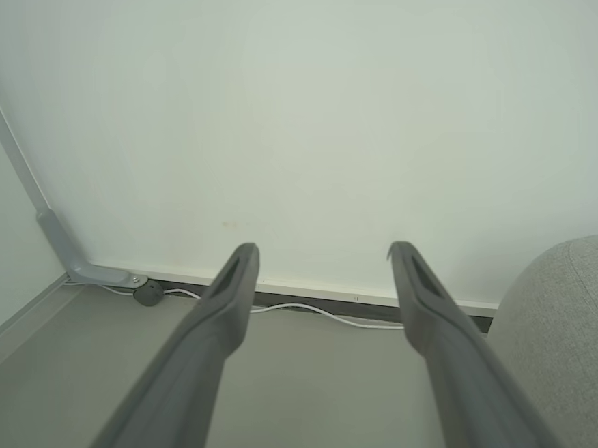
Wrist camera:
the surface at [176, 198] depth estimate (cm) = 60
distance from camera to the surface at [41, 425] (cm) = 51
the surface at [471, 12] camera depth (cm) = 35
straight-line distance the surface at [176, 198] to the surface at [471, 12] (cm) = 50
